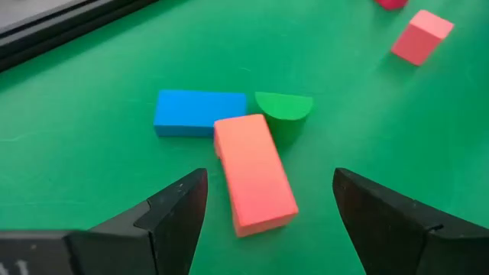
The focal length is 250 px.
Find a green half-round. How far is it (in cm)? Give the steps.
Pixel: (284, 108)
Edges: (258, 104), (310, 110)
Apparent span = √((310 − 258)² + (110 − 104)²) = 52 px
Actual span ≈ 3.3 cm
Depth = focal length × actual span / apparent span = 250 × 3.3 / 52 = 15.9 cm
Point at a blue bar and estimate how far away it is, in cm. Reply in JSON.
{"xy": [197, 112], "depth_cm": 16.7}
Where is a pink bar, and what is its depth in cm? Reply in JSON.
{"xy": [254, 172], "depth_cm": 13.1}
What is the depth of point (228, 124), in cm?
14.5
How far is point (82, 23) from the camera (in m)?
0.209
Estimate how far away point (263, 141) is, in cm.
14.1
